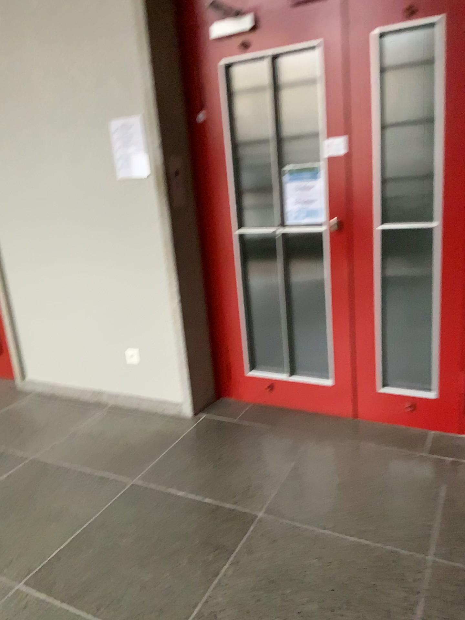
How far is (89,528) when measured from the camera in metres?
2.17

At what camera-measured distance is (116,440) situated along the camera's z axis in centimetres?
288

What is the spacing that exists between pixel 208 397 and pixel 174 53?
199 cm

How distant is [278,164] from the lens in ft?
8.91

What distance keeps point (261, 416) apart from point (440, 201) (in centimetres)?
154

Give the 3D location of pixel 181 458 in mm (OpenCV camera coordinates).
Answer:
(-257, 798, 2654)

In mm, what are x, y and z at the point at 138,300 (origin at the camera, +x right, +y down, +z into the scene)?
(-553, -17, 3045)

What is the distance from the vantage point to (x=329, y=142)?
2.53 meters

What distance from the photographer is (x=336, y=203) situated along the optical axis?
2.59 metres

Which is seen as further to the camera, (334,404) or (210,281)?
(210,281)

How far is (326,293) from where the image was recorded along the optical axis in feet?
8.96

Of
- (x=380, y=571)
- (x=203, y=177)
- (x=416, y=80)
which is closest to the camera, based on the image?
(x=380, y=571)

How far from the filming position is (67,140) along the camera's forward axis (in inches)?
117

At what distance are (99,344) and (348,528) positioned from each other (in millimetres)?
1923

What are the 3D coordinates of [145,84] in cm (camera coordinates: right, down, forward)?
(-44, -112, 264)

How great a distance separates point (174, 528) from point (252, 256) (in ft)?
4.89

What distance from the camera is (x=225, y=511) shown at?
220 cm

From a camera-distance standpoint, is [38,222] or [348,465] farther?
[38,222]

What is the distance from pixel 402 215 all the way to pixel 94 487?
3.56 metres

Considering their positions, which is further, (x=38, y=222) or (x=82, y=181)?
(x=38, y=222)

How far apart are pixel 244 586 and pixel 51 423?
5.86 feet

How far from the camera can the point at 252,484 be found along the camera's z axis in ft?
7.78

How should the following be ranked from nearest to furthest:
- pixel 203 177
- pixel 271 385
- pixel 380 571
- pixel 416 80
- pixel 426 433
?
pixel 380 571
pixel 426 433
pixel 203 177
pixel 271 385
pixel 416 80
